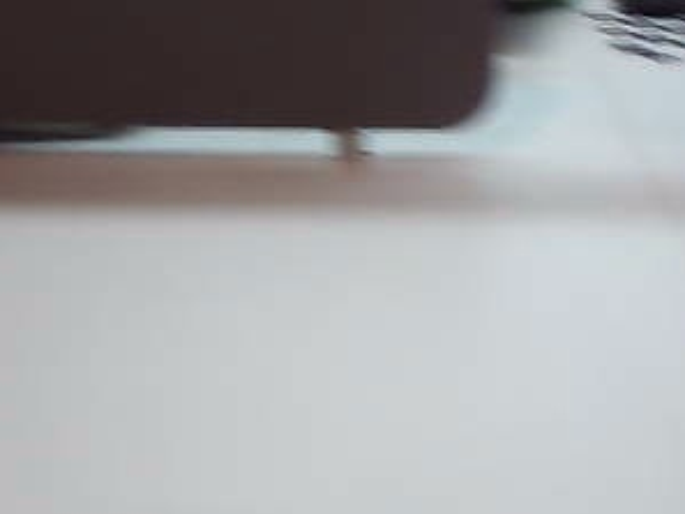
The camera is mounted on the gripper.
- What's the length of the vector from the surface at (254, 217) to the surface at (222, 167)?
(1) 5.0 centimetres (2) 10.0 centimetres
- 2
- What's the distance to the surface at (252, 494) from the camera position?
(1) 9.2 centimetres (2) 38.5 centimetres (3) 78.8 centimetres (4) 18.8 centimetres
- 2
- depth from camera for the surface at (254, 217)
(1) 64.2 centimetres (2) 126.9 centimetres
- 1
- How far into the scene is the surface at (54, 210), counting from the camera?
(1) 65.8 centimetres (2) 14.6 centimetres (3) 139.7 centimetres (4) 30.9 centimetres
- 1
